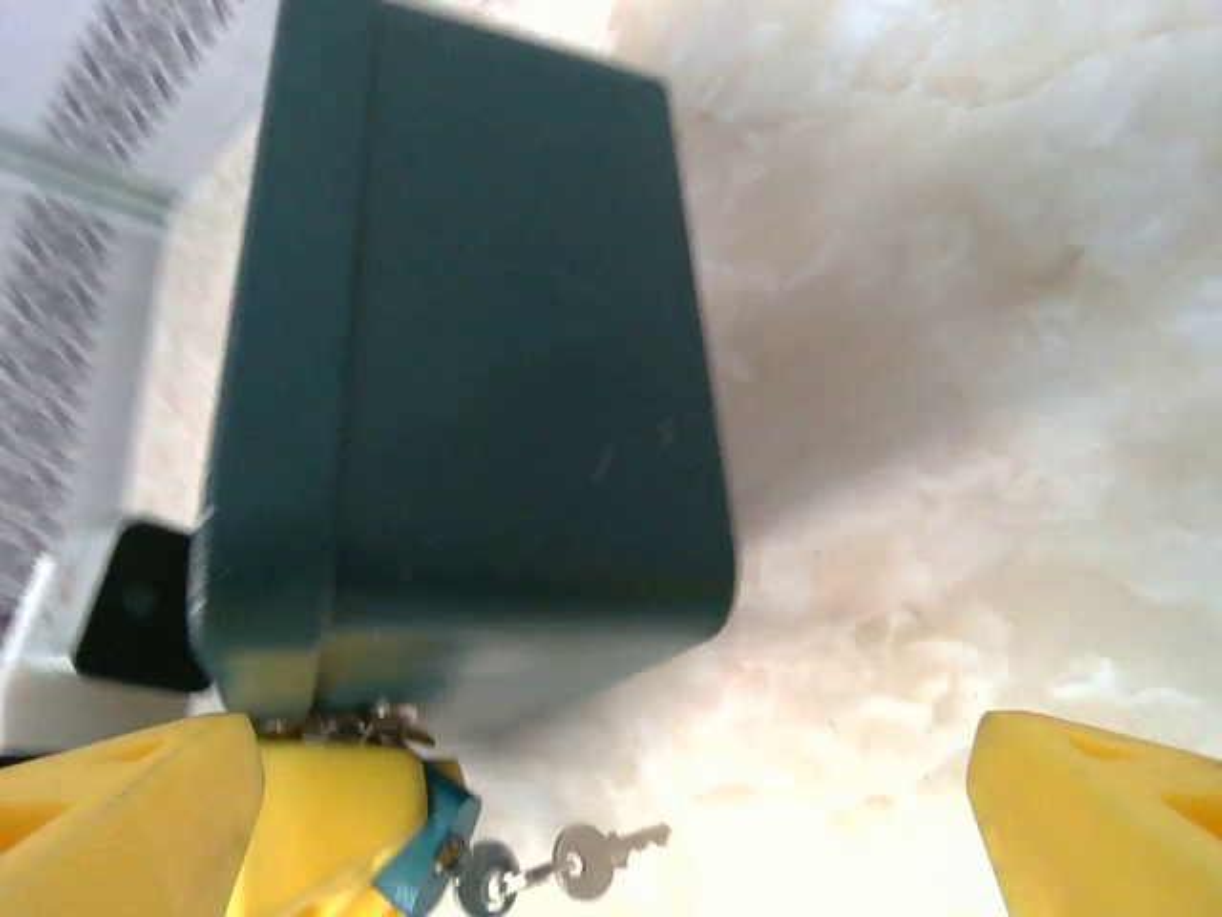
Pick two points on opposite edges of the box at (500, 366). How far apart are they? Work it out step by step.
Real size ≈ 7.3 cm
Edge pixels: (223, 356), (710, 374)
Size in the image = √((710 − 223)² + (374 − 356)²) = 487 px
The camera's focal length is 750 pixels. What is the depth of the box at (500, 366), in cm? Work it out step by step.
Distance = focal length × real size / size in the image = 750 × 7.3 / 487 = 11.2 cm
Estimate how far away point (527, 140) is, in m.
0.135
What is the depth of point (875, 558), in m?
0.182
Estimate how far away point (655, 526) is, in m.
0.113
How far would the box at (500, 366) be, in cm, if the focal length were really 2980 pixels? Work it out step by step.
Distance = focal length × real size / size in the image = 2980 × 7.3 / 487 = 44.7 cm
